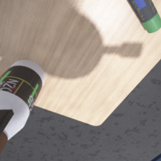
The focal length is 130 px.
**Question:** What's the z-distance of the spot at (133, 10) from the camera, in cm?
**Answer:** 13.1 centimeters

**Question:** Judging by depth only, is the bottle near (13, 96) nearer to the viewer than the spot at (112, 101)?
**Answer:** Yes

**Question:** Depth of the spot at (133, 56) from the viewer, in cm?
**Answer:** 15.8 centimeters

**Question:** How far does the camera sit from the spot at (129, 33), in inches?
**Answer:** 5.6 inches

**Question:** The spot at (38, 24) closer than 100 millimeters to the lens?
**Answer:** No

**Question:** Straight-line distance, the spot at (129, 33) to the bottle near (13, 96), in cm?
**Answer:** 13.0 centimeters

